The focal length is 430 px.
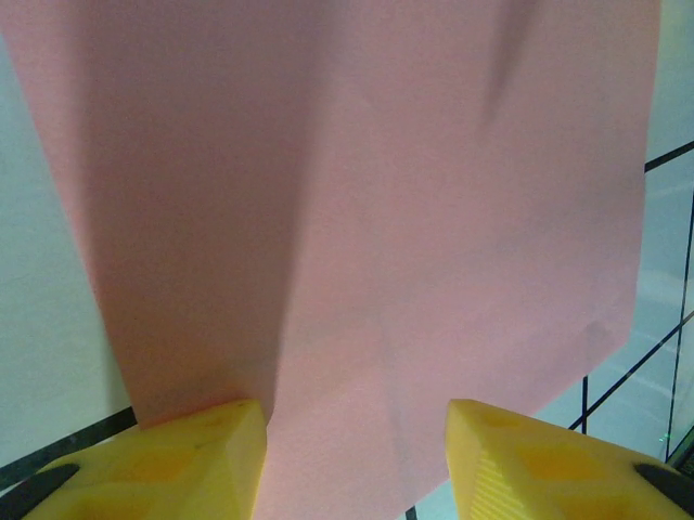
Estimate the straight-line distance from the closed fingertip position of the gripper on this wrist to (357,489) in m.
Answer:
0.04

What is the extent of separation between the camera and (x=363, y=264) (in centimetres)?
10.1

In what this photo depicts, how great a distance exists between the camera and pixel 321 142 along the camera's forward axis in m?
0.09

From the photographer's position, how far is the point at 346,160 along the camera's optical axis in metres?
0.09

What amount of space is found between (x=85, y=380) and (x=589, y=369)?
7.35 inches

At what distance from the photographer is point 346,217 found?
0.315ft

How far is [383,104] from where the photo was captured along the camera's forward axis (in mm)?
95

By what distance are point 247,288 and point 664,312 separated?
228 mm

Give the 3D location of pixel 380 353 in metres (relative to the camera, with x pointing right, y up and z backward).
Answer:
(0.009, -0.023, -0.110)

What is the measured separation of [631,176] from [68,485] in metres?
0.20

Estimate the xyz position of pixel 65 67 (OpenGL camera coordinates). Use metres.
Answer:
(-0.041, 0.029, -0.063)

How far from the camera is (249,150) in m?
0.08

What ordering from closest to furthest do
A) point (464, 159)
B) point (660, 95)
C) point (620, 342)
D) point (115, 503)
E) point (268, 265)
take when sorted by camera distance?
1. point (115, 503)
2. point (268, 265)
3. point (464, 159)
4. point (660, 95)
5. point (620, 342)

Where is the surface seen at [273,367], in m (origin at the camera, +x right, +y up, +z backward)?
(-0.015, -0.023, -0.093)

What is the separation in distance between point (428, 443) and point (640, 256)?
13.5cm

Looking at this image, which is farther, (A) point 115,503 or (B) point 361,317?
(B) point 361,317

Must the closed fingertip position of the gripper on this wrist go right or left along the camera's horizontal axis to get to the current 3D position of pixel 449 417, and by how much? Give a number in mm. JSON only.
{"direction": "right", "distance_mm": 21}

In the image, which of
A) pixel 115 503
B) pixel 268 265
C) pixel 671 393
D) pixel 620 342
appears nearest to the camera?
pixel 115 503

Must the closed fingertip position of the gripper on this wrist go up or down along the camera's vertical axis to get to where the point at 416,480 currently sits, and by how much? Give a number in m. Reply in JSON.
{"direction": "down", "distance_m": 0.032}

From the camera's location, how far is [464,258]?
122 millimetres

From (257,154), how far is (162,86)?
2.0 cm

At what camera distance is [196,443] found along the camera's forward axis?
71 millimetres

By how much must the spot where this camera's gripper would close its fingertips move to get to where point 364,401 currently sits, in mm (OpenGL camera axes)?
(4, -2, -17)

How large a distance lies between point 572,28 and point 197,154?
0.12 m

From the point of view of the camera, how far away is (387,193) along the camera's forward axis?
0.332 ft

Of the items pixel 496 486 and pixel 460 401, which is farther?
pixel 460 401

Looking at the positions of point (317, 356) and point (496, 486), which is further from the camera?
point (317, 356)
